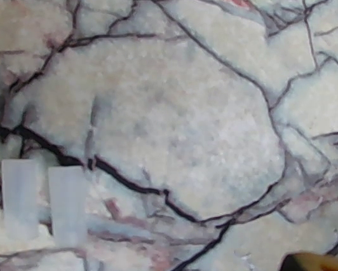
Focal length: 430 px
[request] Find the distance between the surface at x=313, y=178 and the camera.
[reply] approximately 0.237 m
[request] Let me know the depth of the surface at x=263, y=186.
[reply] approximately 0.225 m
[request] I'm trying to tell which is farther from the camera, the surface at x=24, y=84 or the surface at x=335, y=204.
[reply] the surface at x=335, y=204
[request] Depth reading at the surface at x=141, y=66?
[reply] approximately 0.206 m
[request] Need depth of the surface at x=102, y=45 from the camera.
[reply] approximately 0.199 m
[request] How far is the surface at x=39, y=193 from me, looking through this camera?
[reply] approximately 0.186 m
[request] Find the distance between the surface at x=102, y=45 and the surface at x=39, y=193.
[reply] approximately 0.076 m
